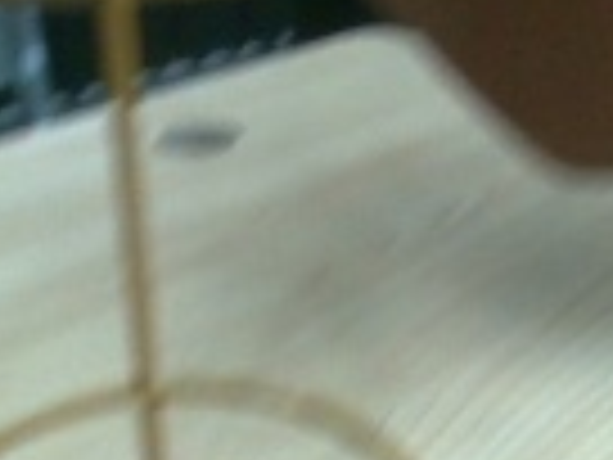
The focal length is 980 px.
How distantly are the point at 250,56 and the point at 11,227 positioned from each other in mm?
2451

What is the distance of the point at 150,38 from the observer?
2.683m

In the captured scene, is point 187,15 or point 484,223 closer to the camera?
point 484,223

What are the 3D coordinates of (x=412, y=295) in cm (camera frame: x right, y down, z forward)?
(4.4, 2.8, 41.4)

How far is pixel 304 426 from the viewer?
1.090 feet

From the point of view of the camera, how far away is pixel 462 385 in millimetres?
353

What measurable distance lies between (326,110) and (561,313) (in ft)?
0.896

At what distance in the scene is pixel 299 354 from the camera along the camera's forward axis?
374mm

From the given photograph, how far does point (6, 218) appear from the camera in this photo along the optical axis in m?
0.494

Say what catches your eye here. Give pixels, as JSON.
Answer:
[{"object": "stand", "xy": [150, 358]}]

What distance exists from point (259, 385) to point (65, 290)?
0.116 meters

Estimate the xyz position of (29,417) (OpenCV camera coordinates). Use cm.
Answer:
(-9.8, 6.6, 33.9)

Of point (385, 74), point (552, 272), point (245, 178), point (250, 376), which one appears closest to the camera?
point (250, 376)

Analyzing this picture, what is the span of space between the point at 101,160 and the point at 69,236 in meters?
0.101

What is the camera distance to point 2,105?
226.4cm

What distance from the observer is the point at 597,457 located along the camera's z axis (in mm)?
314

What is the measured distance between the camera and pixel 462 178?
532mm
